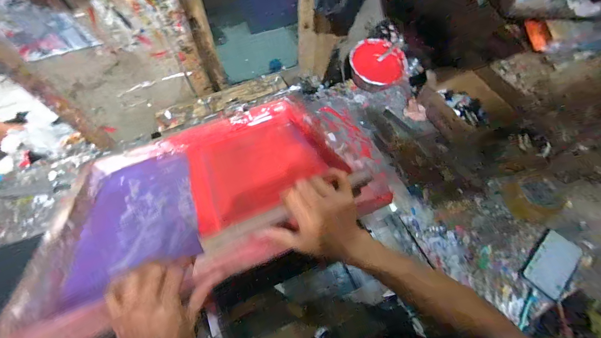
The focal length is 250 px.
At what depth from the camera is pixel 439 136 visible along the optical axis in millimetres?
724

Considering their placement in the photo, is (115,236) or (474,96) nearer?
(115,236)

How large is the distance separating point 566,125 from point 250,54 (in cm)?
97.7

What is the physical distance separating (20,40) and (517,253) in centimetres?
114.7

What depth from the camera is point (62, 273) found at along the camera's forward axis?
413 millimetres

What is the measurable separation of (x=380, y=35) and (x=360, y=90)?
0.201 metres

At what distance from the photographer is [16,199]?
0.684 metres

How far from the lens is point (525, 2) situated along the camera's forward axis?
1.006 feet

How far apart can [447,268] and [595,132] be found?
1.481 feet

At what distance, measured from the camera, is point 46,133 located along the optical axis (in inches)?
32.88

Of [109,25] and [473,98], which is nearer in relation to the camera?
[109,25]

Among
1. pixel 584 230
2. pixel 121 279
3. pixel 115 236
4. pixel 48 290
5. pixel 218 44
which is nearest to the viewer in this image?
pixel 121 279

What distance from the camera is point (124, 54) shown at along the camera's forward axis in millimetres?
617

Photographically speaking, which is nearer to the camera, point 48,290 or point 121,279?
point 121,279

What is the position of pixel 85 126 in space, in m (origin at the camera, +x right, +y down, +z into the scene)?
(-0.607, -0.121, 0.719)

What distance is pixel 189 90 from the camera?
77.2cm

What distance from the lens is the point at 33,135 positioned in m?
0.832

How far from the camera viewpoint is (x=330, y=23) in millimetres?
818

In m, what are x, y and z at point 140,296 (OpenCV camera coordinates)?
(-0.182, 0.146, 0.291)

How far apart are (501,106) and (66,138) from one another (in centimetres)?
138.9

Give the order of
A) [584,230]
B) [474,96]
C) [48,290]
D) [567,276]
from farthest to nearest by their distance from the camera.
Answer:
[474,96]
[584,230]
[567,276]
[48,290]

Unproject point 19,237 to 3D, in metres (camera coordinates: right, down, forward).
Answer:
(-0.683, 0.165, 0.618)

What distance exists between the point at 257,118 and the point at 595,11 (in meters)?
0.625
